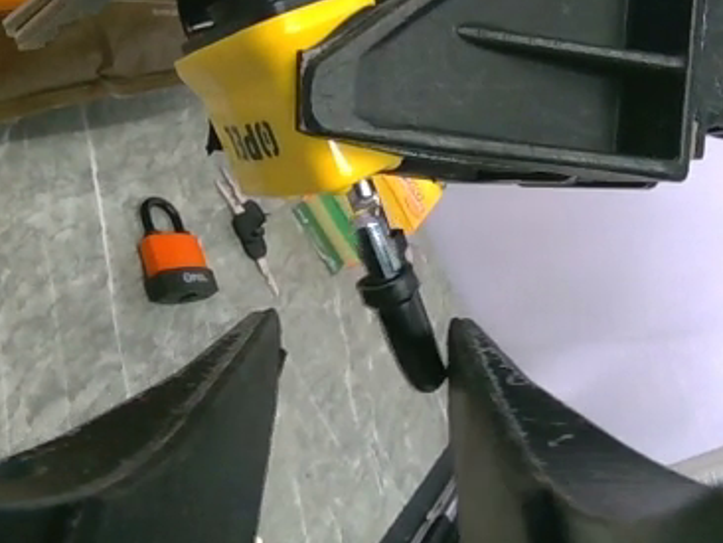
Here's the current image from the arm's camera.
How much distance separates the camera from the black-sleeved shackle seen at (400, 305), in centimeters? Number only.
13.9
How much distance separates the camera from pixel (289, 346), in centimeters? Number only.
58.9
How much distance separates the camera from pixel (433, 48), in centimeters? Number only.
14.3
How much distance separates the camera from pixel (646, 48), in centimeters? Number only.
15.9
